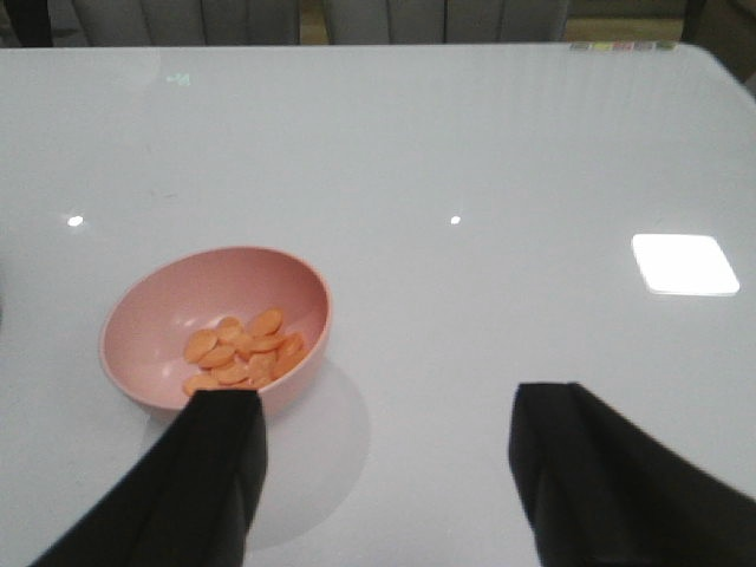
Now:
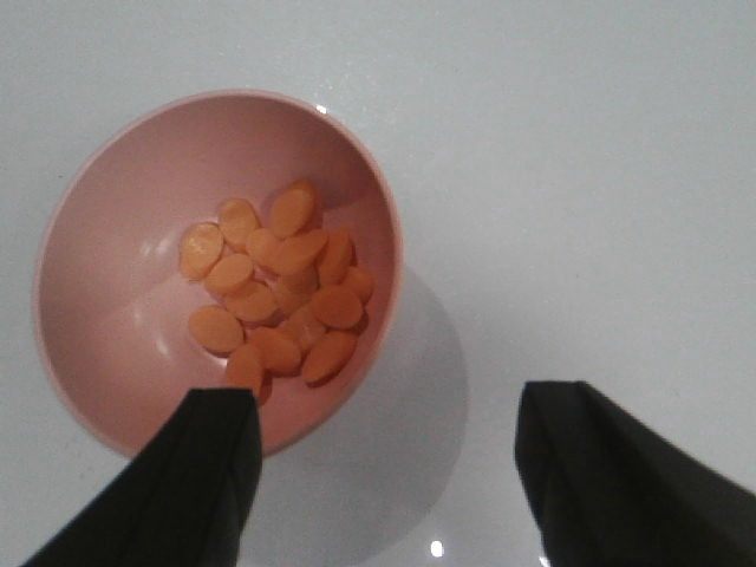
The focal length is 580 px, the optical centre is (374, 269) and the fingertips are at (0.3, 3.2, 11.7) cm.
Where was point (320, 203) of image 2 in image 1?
[284, 322]
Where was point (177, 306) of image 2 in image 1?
[178, 374]
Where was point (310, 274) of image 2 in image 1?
[271, 357]
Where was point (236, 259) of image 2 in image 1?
[224, 348]
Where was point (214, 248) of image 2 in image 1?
[210, 343]
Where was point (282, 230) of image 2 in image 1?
[257, 333]
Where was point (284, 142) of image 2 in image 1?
[269, 280]
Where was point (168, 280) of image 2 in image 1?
[175, 359]
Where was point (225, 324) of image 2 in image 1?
[209, 384]
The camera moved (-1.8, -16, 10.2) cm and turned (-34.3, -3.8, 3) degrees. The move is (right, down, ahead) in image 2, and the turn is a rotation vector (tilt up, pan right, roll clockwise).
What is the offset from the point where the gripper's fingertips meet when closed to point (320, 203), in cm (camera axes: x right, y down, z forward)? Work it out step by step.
Match in image 1: (284, 322)
Lens distortion: small
Corrected for the turn = (284, 322) rotated by (34.3, 3.8, -3) degrees = (308, -48)
Parallax in y = -48 − 203 = -251 px
Pixels from centre = -48 − 269 = -317 px
Depth = (focal length × move down − pixels from centre × move ahead) / parallax = (580 × (-16) − (-317) × 10.2) / (-251) = (-9280 − (-3233.4)) / (-251) = -6046.6 / (-251) = 24.1 cm
Right of the camera = (x − centre x) × depth / focal length = (320 − 374) × 24.1 / 580 = -2.2 cm
Down from the camera = (y − centre y) × depth / focal length = (203 − 269) × 24.1 / 580 = -2.7 cm
From the fingertips = (right, down, depth) − fingertips = (-2.2, -2.7, 24.1) − (0.3, 3.2, 11.7) = (-2.5, -5.9, 12.4) cm
Between the fingers? no
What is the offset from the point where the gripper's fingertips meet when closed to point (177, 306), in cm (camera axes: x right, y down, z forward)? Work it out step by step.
Match in image 1: (178, 374)
Lens distortion: small
Corrected for the turn = (178, 374) rotated by (34.3, 3.8, -3) degrees = (205, 22)
Parallax in y = 22 − 306 = -284 px
Pixels from centre = 22 − 269 = -247 px
Depth = (focal length × move down − pixels from centre × move ahead) / parallax = (580 × (-16) − (-247) × 10.2) / (-284) = (-9280 − (-2519.4)) / (-284) = -6760.6 / (-284) = 23.8 cm
Right of the camera = (x − centre x) × depth / focal length = (177 − 374) × 23.8 / 580 = -8.1 cm
Down from the camera = (y − centre y) × depth / focal length = (306 − 269) × 23.8 / 580 = 1.5 cm
From the fingertips = (right, down, depth) − fingertips = (-8.1, 1.5, 23.8) − (0.3, 3.2, 11.7) = (-8.4, -1.7, 12.1) cm
Between the fingers? no
